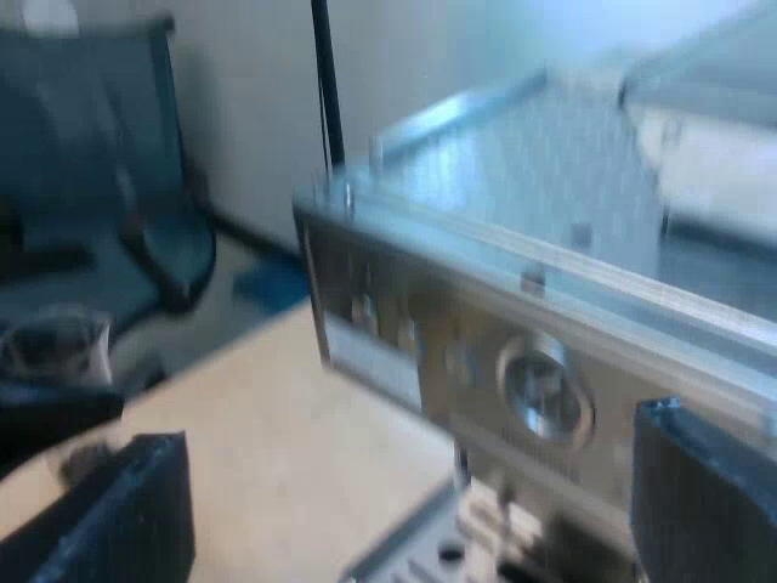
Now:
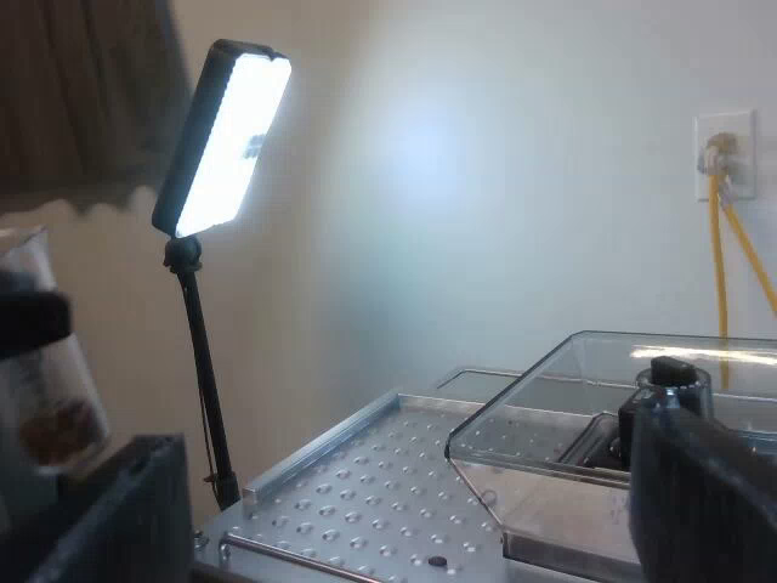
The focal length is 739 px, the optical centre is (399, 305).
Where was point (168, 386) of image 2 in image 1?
[290, 75]
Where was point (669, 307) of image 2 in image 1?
out of view
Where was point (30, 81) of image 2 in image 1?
out of view
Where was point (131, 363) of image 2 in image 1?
[254, 48]
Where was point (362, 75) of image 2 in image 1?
out of view
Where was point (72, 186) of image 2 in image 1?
out of view
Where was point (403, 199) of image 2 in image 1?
out of view
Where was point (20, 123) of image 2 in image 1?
out of view
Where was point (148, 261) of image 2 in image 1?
out of view
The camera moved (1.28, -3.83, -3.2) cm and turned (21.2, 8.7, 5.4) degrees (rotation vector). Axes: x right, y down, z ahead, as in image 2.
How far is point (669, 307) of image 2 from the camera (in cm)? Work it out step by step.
Match in image 1: out of view, so can't triangulate
Depth by eye: about 112.9 cm
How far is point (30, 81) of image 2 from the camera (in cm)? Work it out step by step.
Match in image 1: out of view, so can't triangulate
Depth by eye: about 178.7 cm
